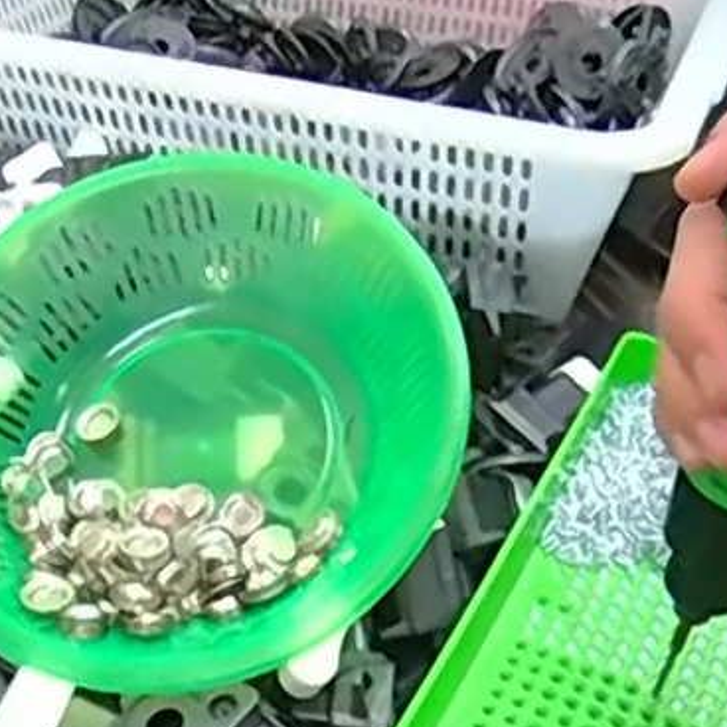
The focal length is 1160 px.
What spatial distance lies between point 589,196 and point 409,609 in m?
0.181

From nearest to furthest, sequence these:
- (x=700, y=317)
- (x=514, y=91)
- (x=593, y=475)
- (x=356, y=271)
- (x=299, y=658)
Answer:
(x=700, y=317) < (x=299, y=658) < (x=356, y=271) < (x=593, y=475) < (x=514, y=91)

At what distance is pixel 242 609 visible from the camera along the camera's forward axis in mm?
322

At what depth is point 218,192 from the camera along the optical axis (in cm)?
36.1

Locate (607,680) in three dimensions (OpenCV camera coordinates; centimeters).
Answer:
(7.4, 9.7, 36.1)

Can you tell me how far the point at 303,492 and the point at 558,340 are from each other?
0.565 feet

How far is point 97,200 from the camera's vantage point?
360 millimetres

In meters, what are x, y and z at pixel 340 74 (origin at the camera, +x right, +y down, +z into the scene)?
(-0.014, -0.171, 0.687)

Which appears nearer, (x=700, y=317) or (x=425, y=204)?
(x=700, y=317)

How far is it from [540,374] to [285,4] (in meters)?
0.359

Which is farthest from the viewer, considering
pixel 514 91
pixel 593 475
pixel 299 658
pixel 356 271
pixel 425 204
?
pixel 514 91

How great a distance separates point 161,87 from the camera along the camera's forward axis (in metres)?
0.480

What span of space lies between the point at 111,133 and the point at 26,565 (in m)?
0.245

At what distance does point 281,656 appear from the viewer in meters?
0.297

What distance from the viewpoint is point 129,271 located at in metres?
0.373

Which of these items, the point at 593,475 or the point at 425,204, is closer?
the point at 593,475

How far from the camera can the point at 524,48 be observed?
649mm

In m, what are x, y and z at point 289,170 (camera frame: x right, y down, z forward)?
(-0.022, -0.058, 0.349)

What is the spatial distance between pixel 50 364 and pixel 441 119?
0.175m

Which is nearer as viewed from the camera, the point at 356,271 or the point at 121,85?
the point at 356,271

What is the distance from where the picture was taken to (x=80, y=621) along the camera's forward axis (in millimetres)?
304

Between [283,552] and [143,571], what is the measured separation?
0.041 m

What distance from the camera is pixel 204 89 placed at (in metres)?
0.473
